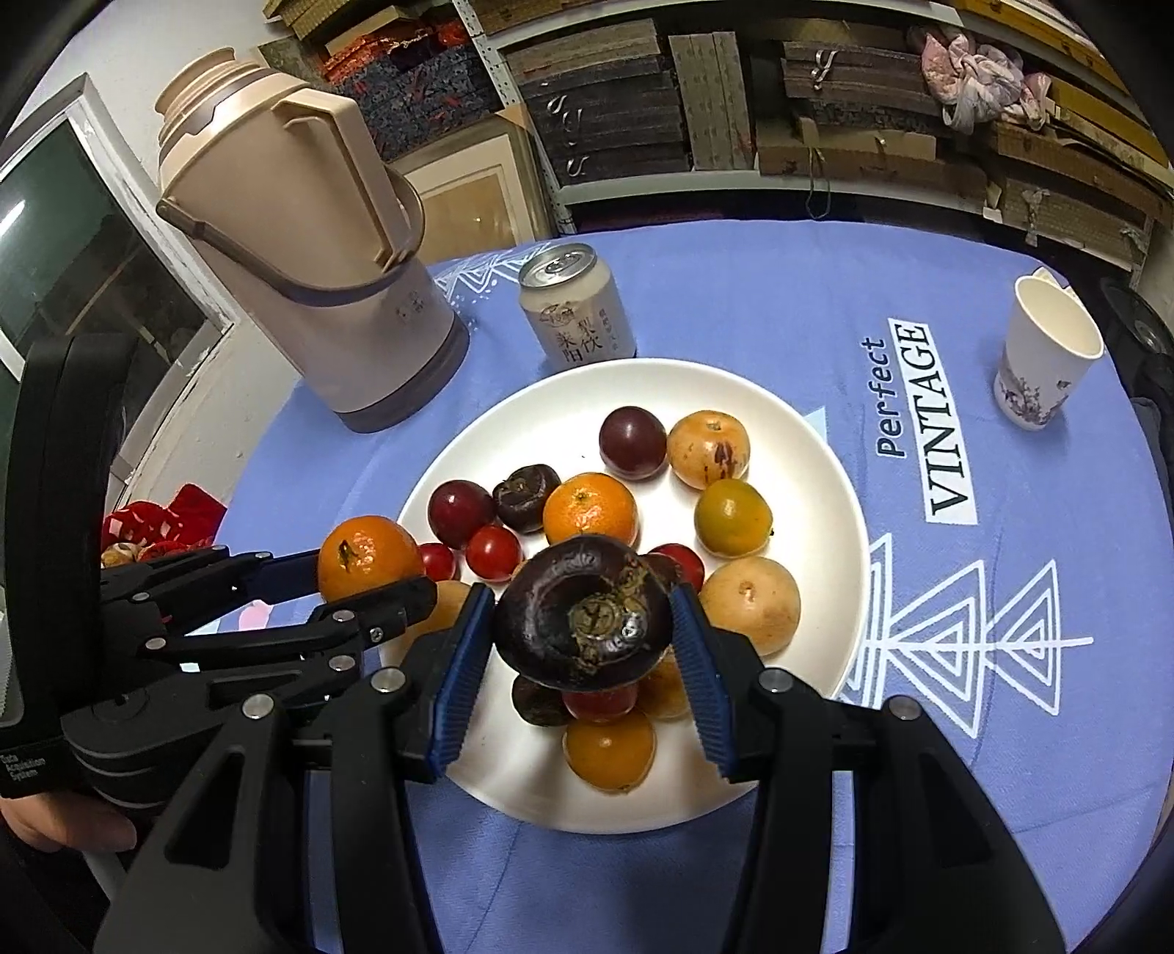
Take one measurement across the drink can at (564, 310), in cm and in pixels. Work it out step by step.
Physical size ≈ 6.1 cm
Opposite edges: (529, 323), (619, 292)
Size in pixels = √((619 − 529)² + (323 − 292)²) = 95 px
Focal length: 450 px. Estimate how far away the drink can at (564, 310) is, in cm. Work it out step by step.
Distance from the camera = focal length × physical size ÷ size in pixels = 450 × 6.1 ÷ 95 = 28.9 cm
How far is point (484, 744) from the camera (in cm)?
19.3
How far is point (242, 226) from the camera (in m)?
0.201
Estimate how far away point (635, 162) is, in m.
0.973
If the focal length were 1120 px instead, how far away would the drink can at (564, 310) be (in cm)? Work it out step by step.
Distance from the camera = focal length × physical size ÷ size in pixels = 1120 × 6.1 ÷ 95 = 71.9 cm
